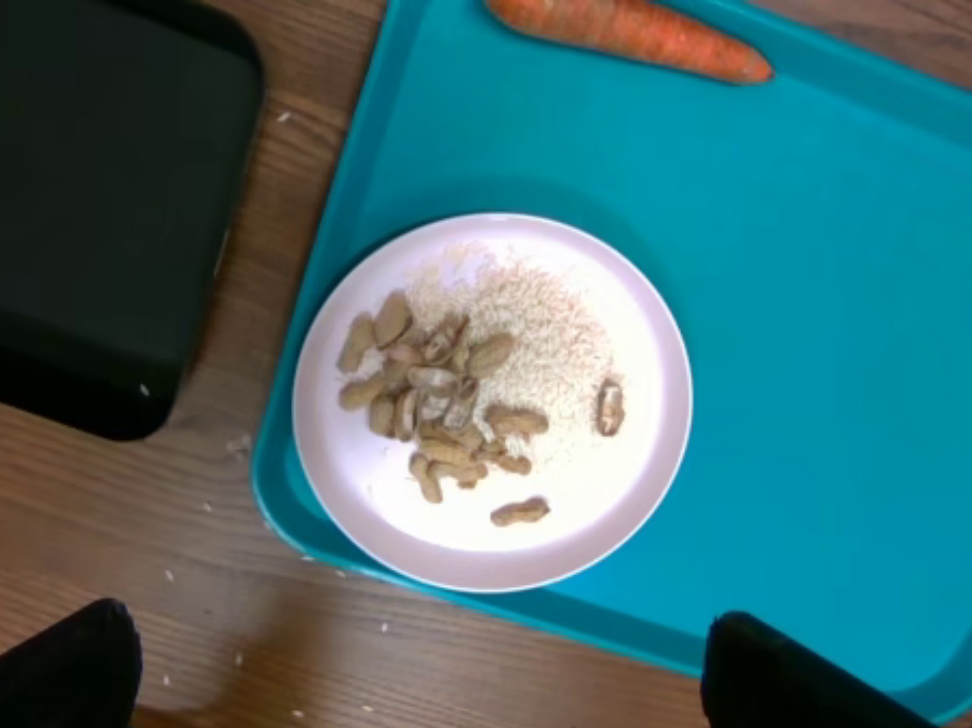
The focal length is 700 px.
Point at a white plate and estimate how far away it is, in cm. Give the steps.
Position in the image: (437, 541)
Edge pixels: (294, 402), (690, 402)
Size in pixels = 690 − 294 = 396 px
Real size ≈ 18.7 cm
Depth = focal length × real size ÷ size in pixels = 700 × 18.7 ÷ 396 = 33.1 cm
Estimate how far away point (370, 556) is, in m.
0.352
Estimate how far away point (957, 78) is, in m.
0.307
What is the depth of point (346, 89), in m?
0.311
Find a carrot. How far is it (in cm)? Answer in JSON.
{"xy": [640, 31], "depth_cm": 28.2}
